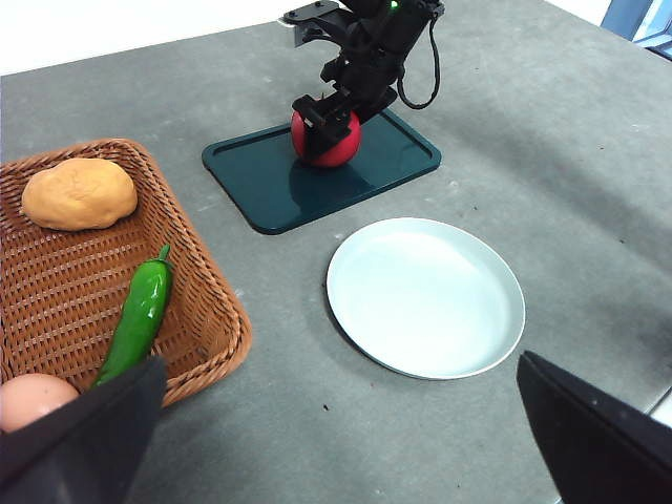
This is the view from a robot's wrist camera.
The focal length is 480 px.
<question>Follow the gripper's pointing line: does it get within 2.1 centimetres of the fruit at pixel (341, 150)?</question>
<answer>yes</answer>
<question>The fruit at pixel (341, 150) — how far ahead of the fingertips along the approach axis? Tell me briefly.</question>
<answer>The fruit at pixel (341, 150): 44.4 centimetres.</answer>
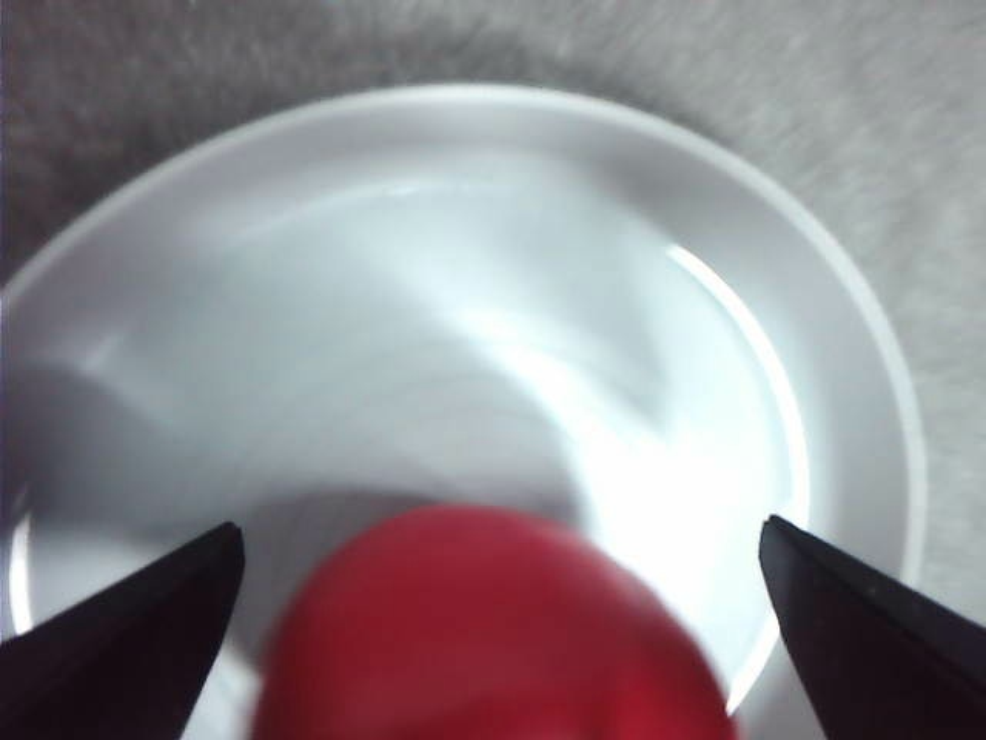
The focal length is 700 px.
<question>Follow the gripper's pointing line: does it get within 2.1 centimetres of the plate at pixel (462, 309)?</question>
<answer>no</answer>
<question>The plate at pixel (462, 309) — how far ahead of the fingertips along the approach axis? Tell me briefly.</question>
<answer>The plate at pixel (462, 309): 1.9 centimetres.</answer>
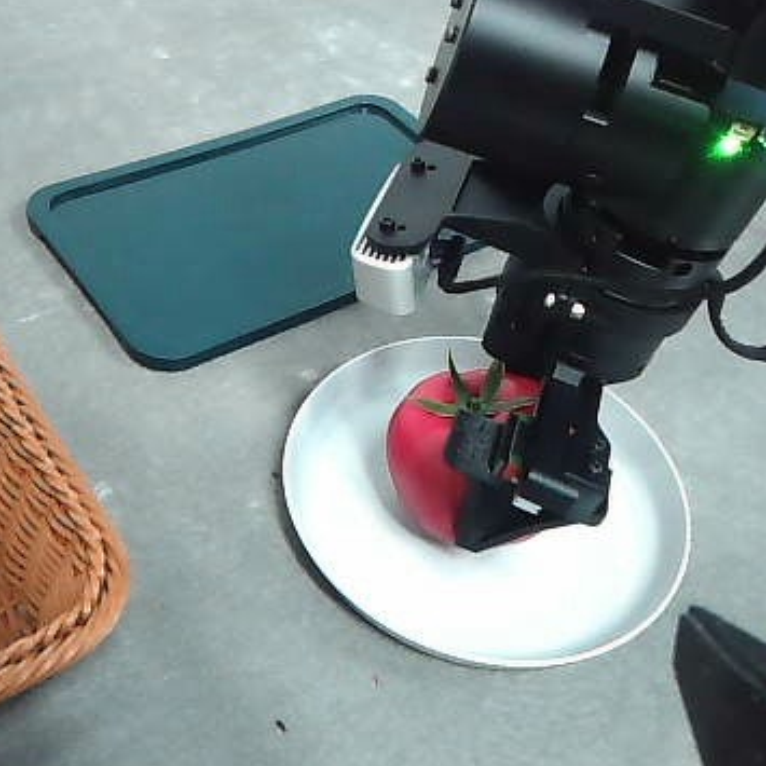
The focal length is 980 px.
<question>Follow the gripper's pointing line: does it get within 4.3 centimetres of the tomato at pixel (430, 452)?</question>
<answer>no</answer>
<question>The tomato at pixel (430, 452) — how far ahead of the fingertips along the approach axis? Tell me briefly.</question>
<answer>The tomato at pixel (430, 452): 27.9 centimetres.</answer>
